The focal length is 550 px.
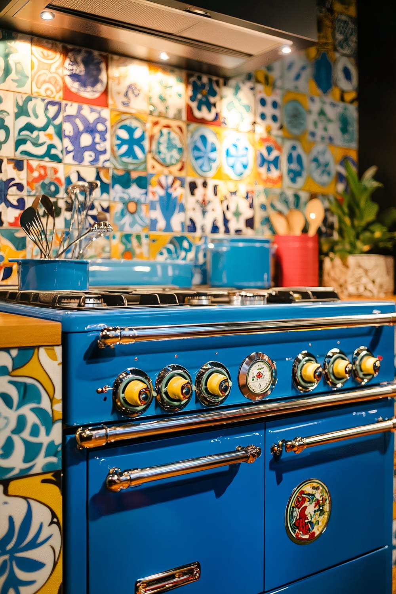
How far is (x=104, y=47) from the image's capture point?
1557mm

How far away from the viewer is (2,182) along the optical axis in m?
1.43

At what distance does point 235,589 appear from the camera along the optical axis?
3.40 ft

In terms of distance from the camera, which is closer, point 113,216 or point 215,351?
point 215,351

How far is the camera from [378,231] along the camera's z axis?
189cm

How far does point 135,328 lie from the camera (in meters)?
0.89

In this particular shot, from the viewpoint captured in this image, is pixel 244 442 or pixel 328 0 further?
pixel 328 0

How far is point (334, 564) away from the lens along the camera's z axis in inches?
47.3

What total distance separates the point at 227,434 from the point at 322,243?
1.15 meters

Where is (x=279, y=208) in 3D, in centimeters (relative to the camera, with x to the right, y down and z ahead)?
(29, -32, 196)

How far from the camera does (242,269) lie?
1.66 m

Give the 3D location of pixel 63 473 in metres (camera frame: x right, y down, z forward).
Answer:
(-0.21, 0.27, 0.86)

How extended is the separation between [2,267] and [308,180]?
1.16m

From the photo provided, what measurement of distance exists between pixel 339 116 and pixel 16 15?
1.28 metres

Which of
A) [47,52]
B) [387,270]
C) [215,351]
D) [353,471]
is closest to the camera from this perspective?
[215,351]

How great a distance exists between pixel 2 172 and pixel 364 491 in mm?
1183

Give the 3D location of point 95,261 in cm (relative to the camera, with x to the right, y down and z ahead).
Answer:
(-28, -10, 152)

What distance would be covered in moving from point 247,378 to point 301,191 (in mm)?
1156

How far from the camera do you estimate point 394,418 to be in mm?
1312

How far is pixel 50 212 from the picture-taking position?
49.2 inches

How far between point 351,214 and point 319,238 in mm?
141

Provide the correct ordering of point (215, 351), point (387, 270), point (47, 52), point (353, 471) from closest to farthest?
point (215, 351) → point (353, 471) → point (47, 52) → point (387, 270)

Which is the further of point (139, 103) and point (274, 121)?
point (274, 121)
